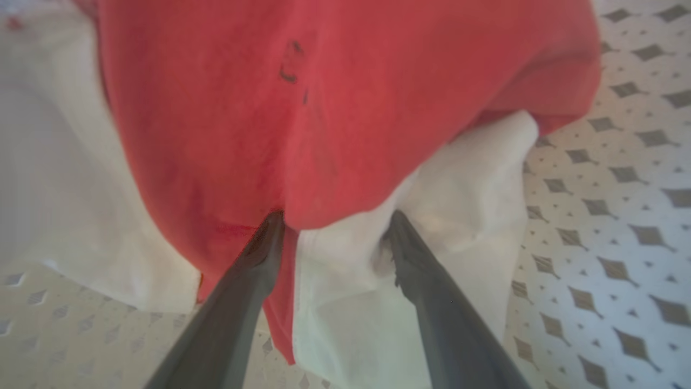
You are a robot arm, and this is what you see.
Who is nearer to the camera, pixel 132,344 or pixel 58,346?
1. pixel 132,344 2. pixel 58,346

2

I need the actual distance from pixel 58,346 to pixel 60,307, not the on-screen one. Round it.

0.02 m

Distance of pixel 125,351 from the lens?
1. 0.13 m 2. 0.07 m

1

